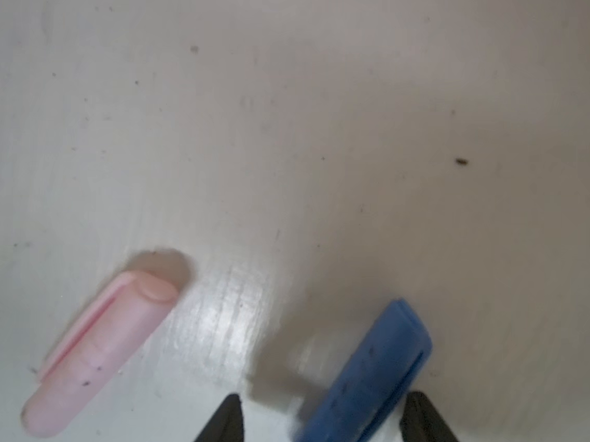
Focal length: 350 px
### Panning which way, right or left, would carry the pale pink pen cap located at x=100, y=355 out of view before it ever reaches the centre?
Right.

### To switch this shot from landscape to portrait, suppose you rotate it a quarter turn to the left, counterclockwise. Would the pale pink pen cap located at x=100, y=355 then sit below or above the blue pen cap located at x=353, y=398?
Below.

